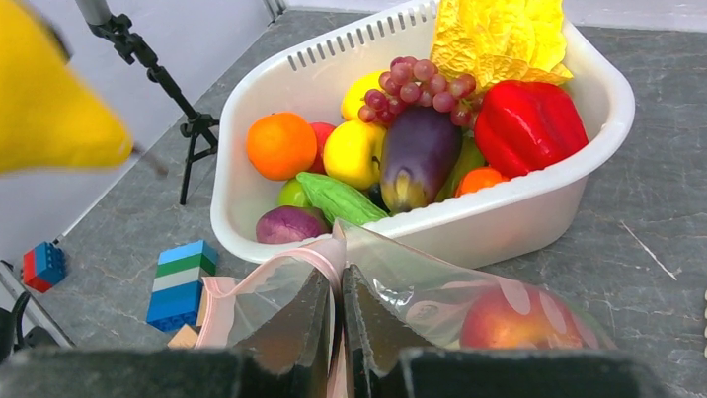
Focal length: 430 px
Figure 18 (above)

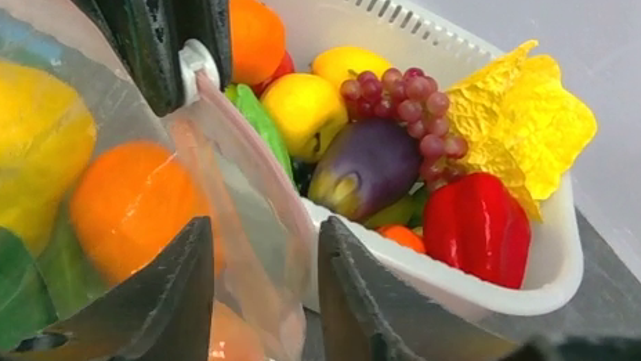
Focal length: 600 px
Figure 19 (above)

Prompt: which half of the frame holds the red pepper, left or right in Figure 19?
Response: right

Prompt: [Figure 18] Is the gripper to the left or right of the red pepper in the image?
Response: left

